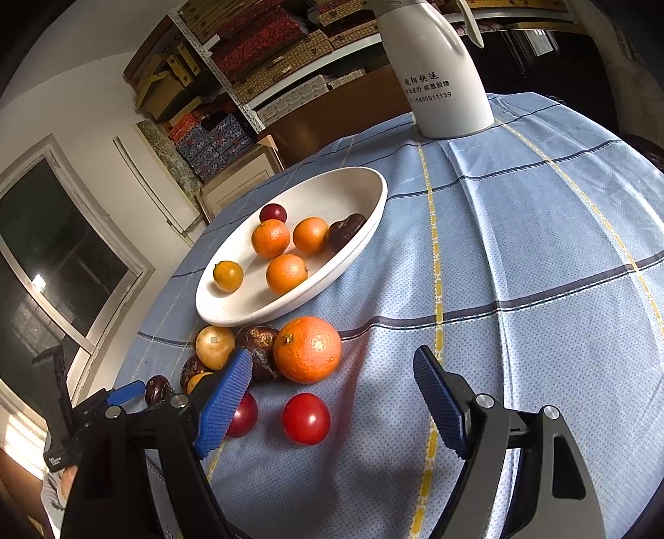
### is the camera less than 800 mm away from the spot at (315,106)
no

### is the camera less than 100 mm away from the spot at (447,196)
no

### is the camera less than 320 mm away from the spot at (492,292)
yes

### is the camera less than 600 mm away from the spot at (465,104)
yes

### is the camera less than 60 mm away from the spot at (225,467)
no

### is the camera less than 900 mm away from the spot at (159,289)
no

